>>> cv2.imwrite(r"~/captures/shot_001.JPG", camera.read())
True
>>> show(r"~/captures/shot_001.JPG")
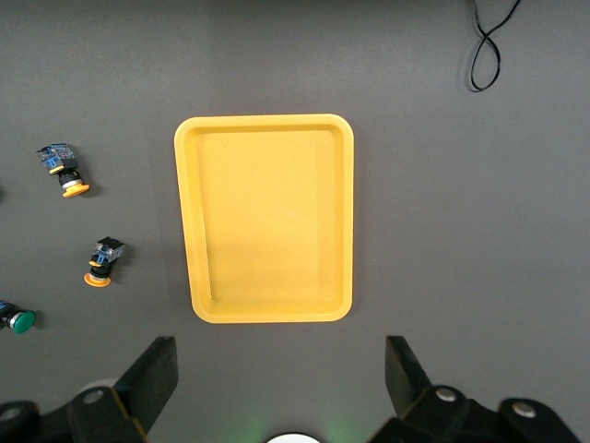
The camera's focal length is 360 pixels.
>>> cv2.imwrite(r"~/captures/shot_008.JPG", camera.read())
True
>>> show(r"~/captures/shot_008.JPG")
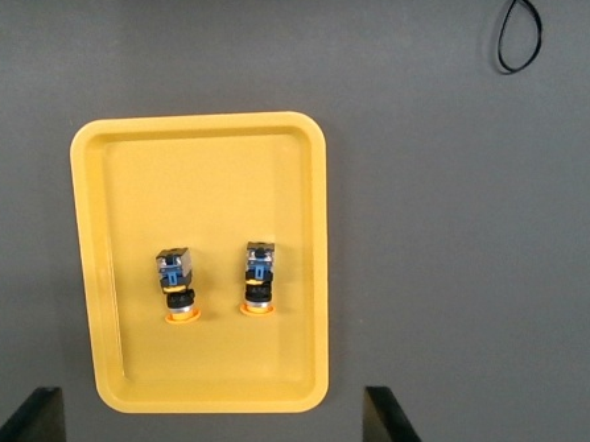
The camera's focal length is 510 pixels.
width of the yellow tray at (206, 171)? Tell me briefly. Probably around 26 centimetres.
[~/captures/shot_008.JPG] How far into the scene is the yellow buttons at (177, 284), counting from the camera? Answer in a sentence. The yellow buttons at (177, 284) sit about 54 centimetres away.
